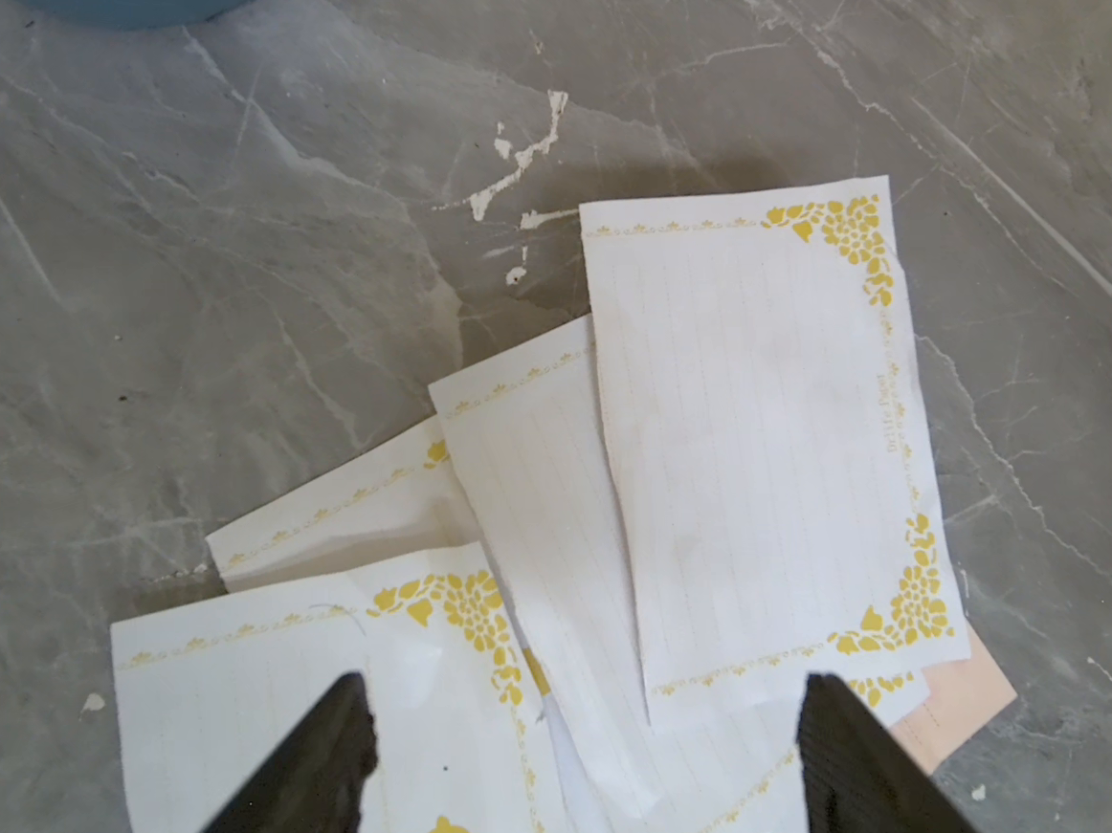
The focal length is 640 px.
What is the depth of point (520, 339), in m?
0.211
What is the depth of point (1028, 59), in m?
0.309
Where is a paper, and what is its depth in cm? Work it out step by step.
Pixel: (767, 434)
Opposite edges: (611, 468), (922, 412)
Span in the image = sqrt((922 - 611)^2 + (468 - 412)^2) = 316 px
True span: about 9.8 cm
Depth = focal length * true span / span in the image = 640 * 9.8 / 316 = 19.8 cm
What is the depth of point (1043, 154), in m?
0.294
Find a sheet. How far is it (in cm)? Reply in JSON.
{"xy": [684, 785], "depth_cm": 17.6}
